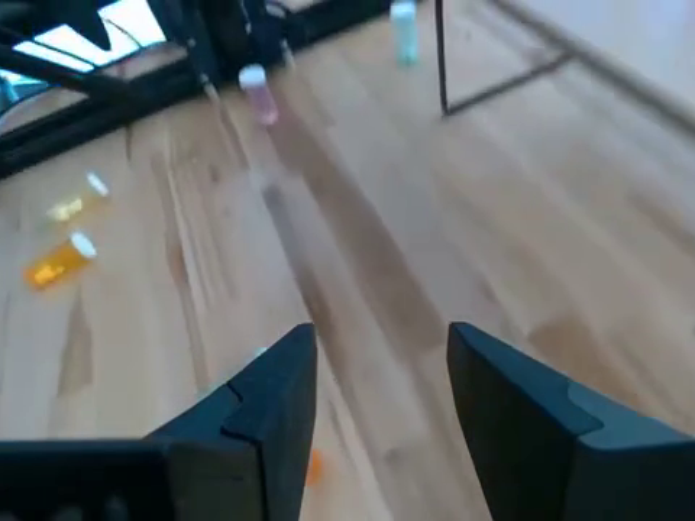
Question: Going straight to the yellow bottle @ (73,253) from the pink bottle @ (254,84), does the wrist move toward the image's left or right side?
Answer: Left

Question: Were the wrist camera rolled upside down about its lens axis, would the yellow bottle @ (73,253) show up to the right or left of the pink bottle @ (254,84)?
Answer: Right

